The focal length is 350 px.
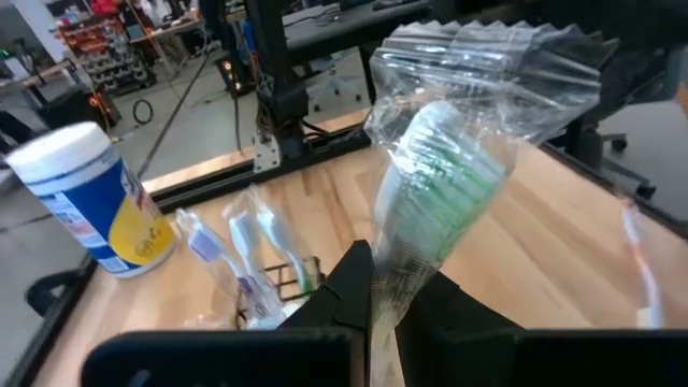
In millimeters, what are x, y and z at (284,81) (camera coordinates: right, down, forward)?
(-100, -184, 553)

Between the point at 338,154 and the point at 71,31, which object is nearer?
the point at 338,154

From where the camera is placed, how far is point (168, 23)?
3.66m

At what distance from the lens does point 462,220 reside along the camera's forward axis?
0.08 m

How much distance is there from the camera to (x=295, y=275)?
425 millimetres

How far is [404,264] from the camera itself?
8.3cm

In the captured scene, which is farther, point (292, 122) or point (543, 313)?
point (292, 122)

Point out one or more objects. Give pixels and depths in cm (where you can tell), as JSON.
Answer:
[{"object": "clear wrapper", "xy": [436, 176]}, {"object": "basket", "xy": [282, 282], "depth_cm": 42.5}]

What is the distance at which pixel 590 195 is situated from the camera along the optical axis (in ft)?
1.37

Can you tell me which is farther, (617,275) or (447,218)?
(617,275)

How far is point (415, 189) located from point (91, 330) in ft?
1.78

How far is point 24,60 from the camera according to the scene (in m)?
3.31

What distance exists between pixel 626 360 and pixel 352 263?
6.0cm

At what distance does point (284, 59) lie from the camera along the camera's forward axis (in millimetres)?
539

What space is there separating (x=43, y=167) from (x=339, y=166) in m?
0.42

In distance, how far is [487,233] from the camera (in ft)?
1.36

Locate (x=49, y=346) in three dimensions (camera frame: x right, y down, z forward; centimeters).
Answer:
(-38.3, 19.4, 44.5)

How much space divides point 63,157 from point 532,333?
524 millimetres
